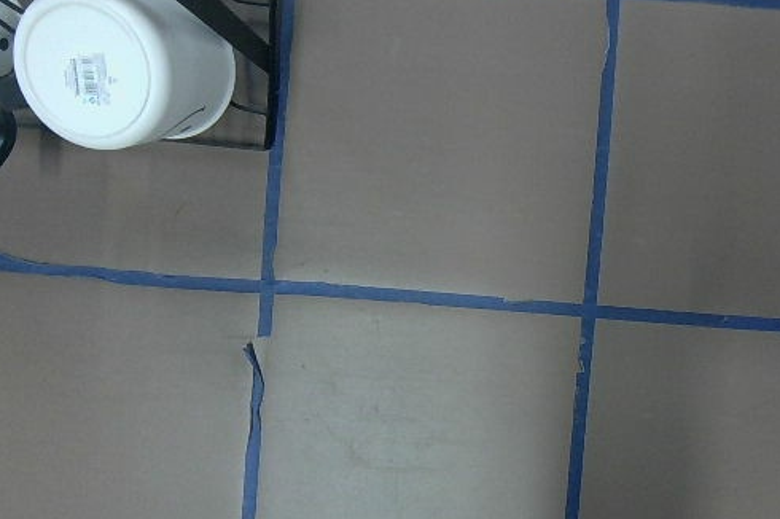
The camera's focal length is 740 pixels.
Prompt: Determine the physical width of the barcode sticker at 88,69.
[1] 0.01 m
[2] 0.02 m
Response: 2

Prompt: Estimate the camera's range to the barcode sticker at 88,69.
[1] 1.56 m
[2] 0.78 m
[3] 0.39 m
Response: 3

